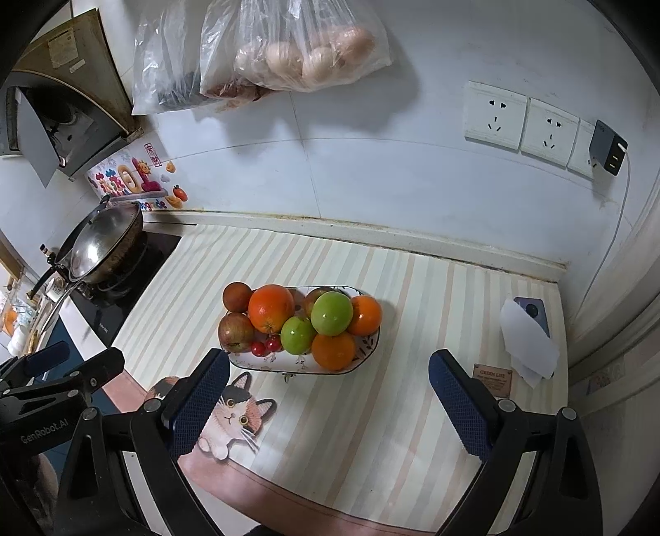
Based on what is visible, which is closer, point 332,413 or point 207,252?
point 332,413

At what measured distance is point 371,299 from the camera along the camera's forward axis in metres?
0.367

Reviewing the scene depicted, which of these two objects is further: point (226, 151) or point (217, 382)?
point (226, 151)

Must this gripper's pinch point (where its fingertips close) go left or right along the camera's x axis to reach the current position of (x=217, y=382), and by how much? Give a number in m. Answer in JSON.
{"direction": "left", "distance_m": 0.050}

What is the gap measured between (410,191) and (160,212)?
2.650 ft

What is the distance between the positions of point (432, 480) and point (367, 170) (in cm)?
49.1

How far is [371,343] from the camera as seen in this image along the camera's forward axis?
14.54 inches

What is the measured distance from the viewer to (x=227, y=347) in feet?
1.241

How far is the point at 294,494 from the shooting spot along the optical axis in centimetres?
26.4

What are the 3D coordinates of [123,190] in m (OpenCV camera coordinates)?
(-0.806, -0.353, 0.713)

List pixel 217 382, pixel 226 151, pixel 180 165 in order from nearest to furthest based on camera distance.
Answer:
pixel 217 382
pixel 226 151
pixel 180 165

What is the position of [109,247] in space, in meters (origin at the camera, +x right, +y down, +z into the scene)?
(-0.554, -0.082, 0.466)

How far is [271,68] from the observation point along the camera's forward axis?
0.216m

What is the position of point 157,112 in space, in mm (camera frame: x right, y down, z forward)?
(-261, -256, 260)

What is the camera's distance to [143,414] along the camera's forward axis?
2.40 inches

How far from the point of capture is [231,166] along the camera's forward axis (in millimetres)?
487

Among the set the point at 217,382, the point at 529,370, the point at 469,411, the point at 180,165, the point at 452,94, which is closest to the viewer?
the point at 469,411

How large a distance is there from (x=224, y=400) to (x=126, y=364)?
30.6cm

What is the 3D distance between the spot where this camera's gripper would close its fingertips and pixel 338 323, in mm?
200

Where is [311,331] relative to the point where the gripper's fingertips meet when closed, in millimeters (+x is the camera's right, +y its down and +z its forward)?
(-26, 39, 243)

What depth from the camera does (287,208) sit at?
0.542m

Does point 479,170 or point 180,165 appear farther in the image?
point 180,165

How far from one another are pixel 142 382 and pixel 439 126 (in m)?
0.712

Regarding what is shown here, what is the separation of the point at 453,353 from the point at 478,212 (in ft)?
0.789

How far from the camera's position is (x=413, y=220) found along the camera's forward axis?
449mm

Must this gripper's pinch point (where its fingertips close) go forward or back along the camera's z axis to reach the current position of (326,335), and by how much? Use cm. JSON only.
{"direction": "forward", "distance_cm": 22.1}

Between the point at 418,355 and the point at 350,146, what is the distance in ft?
1.143
